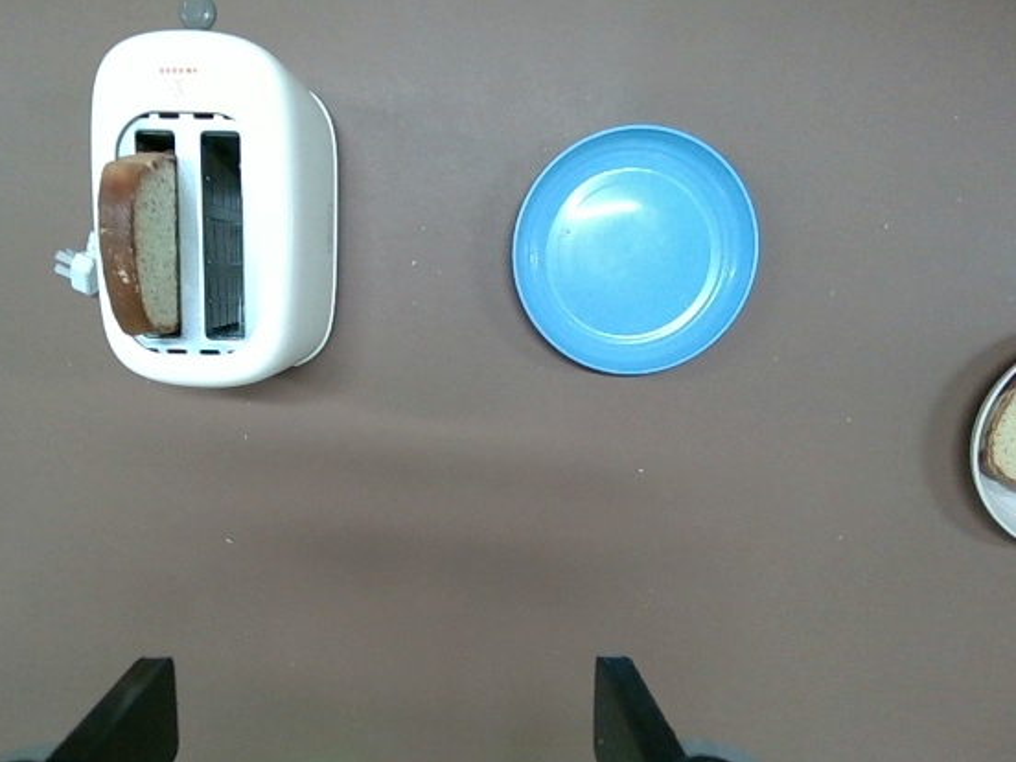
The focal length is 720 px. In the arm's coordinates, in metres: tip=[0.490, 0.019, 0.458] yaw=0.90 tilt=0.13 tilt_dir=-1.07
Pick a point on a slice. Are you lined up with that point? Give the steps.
Slice: at (138, 184)
Going straight down, the gripper lands at: (448, 363)
Offset right in the image ≈ -0.162 m
Offset up in the image ≈ 0.135 m
Image right, in the arm's axes = (cos(yaw), sin(yaw)) = (cos(0.90), sin(0.90)) = (0.622, 0.783)
Image up, in the arm's axes = (-sin(yaw), cos(yaw)) = (-0.783, 0.622)
Move = offset right * image right + offset up * image up = -0.162 * (0.622, 0.783) + 0.135 * (-0.783, 0.622) = (-0.206, -0.043) m
New position = tip + move = (0.490, 0.019) + (-0.206, -0.043) = (0.284, -0.024) m
Distance to move = sqrt((-0.206)^2 + (-0.043)^2) = 0.210 m
Lined up (within 0.02 m)? 0.210 >= 0.02, so no
